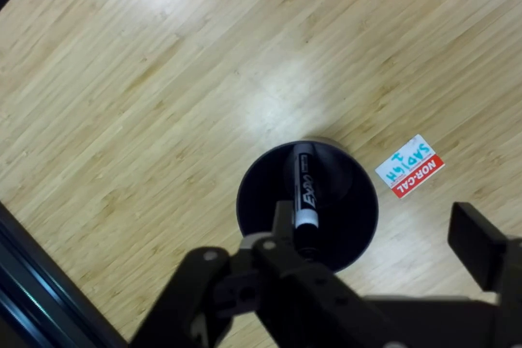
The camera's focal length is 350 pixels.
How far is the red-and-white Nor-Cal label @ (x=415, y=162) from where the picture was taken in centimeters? 32.4 cm
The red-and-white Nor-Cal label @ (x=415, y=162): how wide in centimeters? 5.1 cm
